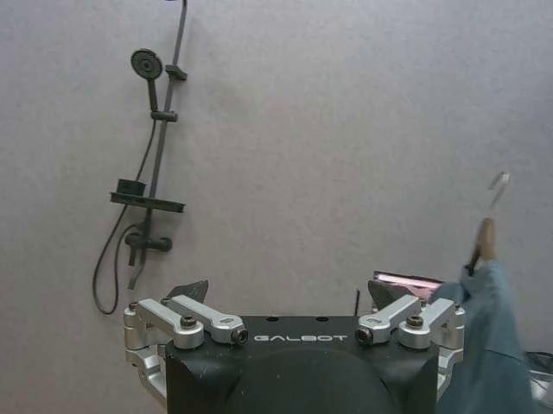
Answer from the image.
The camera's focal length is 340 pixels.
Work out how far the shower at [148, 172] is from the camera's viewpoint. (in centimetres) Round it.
148
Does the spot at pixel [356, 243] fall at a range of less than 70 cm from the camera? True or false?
False
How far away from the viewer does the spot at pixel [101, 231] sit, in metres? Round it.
1.49
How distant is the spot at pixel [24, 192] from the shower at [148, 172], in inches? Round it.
23
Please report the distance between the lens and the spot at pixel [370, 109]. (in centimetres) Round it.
141
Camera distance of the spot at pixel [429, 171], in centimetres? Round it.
138
